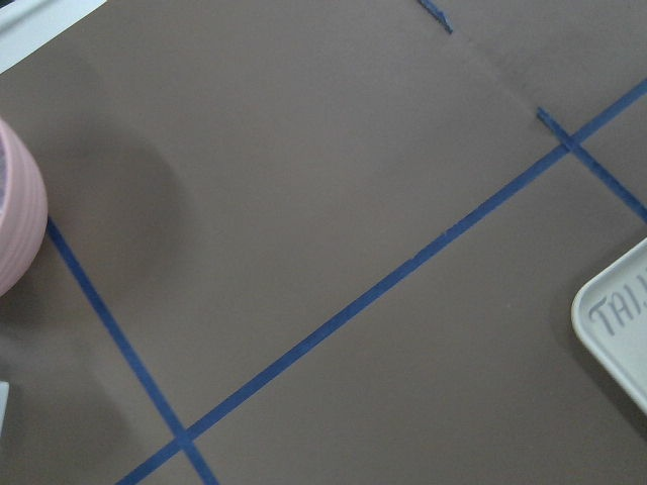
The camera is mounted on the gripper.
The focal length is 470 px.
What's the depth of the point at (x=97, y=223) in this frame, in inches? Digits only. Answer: 16.4
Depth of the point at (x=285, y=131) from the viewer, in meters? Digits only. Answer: 0.420
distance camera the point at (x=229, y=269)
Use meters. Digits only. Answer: 0.396
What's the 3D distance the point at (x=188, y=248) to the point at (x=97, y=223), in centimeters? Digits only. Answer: 8.8
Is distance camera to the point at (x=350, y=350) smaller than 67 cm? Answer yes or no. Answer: Yes.
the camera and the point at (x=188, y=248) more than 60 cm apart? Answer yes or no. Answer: No.
